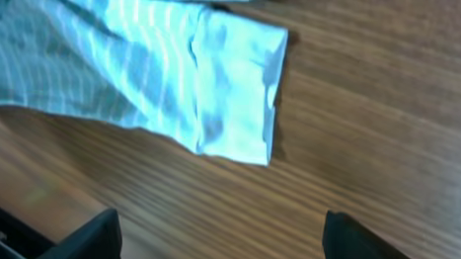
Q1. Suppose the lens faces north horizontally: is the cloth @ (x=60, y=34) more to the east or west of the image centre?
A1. west

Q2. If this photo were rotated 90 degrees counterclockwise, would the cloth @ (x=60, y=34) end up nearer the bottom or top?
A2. bottom

